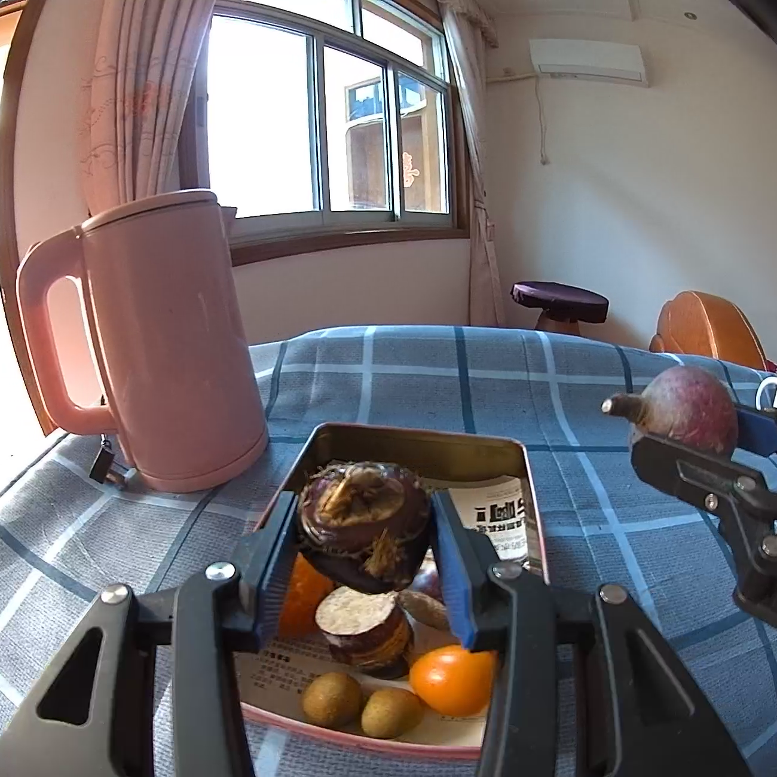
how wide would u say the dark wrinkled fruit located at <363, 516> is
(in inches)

1.5 in

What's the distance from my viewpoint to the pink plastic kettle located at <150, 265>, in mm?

206 mm

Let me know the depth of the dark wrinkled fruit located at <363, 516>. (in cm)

9.9 cm

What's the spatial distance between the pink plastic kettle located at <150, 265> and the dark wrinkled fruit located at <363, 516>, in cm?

22.2 cm

